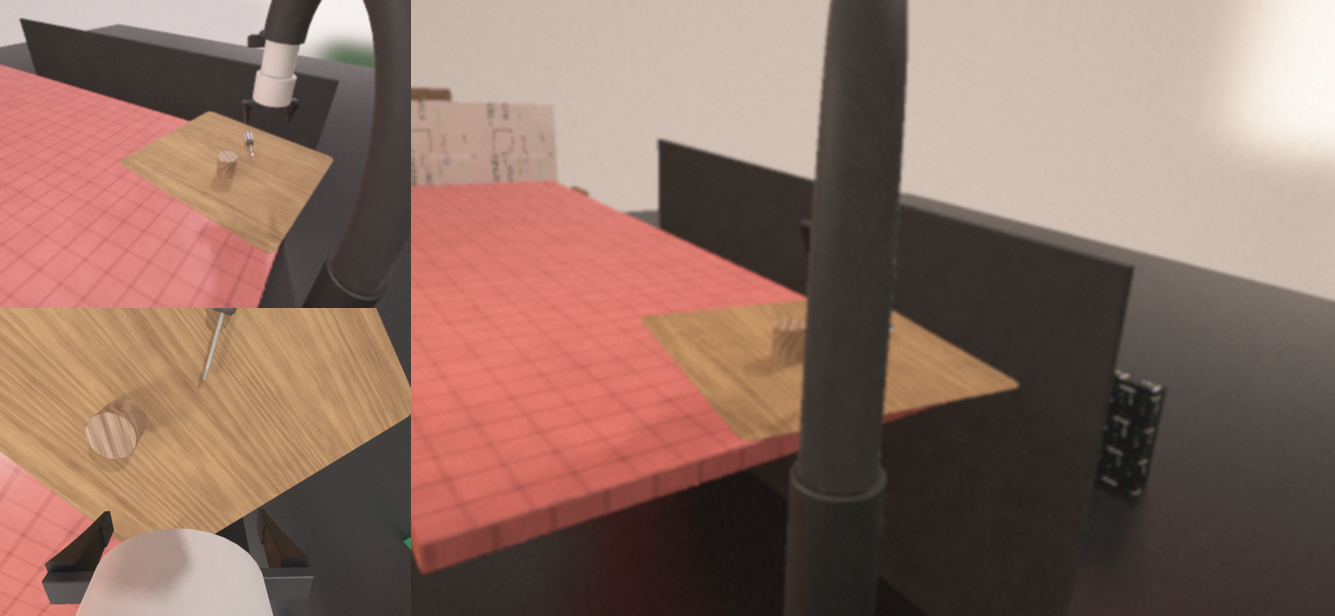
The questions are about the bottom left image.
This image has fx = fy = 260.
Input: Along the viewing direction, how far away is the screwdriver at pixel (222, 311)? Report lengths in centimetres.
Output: 21.5 cm.
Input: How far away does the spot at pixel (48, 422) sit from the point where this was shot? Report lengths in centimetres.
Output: 28.0 cm.
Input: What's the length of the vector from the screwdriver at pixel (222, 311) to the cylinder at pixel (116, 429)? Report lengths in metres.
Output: 0.134 m.
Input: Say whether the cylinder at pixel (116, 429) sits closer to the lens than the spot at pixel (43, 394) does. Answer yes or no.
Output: Yes.
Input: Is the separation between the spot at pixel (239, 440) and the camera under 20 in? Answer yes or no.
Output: Yes.
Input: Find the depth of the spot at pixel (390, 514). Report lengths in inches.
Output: 52.3 in.
